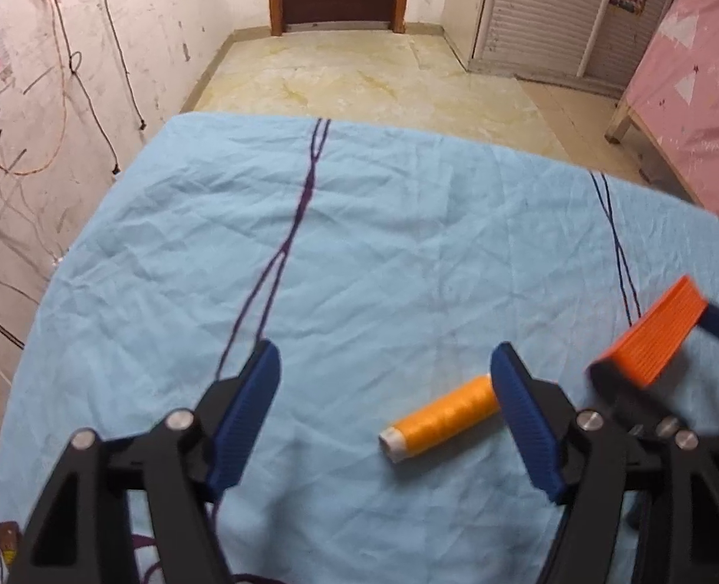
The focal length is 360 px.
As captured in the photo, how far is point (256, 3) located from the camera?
1750 mm

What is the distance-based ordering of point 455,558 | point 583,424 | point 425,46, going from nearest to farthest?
1. point 583,424
2. point 455,558
3. point 425,46

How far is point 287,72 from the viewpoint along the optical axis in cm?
167.5

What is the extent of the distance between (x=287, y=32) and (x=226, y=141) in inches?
96.08

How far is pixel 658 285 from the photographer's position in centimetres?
17.7

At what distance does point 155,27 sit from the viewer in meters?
0.989

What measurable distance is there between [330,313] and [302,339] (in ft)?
0.060

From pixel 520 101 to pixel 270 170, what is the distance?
1896mm

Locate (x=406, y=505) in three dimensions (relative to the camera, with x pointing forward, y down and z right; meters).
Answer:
(0.126, 0.086, 0.017)

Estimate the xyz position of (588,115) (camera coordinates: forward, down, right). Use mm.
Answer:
(1586, -985, 1298)

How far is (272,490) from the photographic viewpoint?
0.128m

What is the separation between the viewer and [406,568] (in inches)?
4.41

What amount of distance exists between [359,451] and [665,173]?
1973mm

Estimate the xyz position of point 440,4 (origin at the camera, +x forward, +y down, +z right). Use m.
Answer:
(1.817, -1.907, 0.512)

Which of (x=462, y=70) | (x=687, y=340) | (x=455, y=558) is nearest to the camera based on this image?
(x=455, y=558)

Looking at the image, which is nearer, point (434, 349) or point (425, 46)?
point (434, 349)

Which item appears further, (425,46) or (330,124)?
(425,46)

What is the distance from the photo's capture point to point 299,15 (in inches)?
74.27

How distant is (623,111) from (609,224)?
1803 millimetres

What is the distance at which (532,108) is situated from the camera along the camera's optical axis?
156.7 cm

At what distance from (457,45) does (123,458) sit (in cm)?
239.3

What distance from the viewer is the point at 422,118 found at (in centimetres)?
146.4

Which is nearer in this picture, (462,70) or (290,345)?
(290,345)
